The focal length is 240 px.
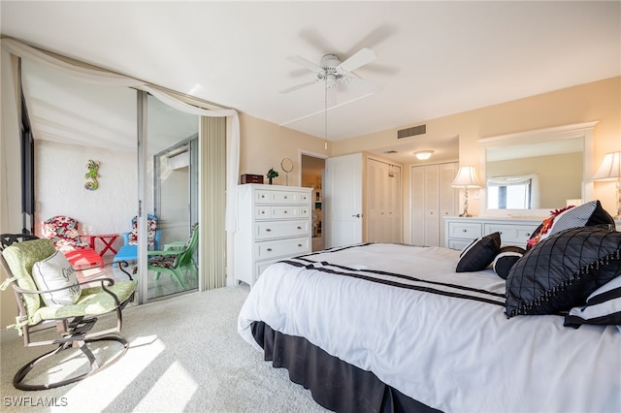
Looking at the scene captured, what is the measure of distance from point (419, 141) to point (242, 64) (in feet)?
9.68

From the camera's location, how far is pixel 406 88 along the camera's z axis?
2.86 meters

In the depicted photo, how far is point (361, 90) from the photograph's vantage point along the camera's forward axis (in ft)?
9.60

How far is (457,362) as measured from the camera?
3.04 ft

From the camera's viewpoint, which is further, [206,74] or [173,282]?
[173,282]

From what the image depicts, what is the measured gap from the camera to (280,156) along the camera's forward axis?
4.13 m

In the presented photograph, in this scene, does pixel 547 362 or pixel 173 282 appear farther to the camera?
pixel 173 282

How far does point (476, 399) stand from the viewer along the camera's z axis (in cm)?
86

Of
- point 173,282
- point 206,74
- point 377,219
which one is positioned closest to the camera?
point 206,74

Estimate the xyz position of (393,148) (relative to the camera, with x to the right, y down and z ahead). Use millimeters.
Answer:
(1513, -1053, 4469)

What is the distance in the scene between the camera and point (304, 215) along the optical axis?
3750 mm

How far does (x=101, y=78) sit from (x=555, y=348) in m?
3.62

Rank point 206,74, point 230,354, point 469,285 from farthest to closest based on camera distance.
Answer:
point 206,74
point 230,354
point 469,285

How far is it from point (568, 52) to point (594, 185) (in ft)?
4.94

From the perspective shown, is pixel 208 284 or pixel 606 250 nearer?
pixel 606 250

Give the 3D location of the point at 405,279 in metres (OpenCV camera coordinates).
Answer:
(0.52, 0.40, 1.35)

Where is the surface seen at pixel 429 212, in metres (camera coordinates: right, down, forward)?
(2.69, 0.14, 5.55)

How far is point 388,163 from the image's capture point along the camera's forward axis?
17.7ft

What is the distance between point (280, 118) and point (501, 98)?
2.97 meters

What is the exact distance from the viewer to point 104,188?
11.2 ft

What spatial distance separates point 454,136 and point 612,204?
5.94 ft

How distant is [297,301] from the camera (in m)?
1.48

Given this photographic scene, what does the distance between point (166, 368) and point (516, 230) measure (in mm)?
3586
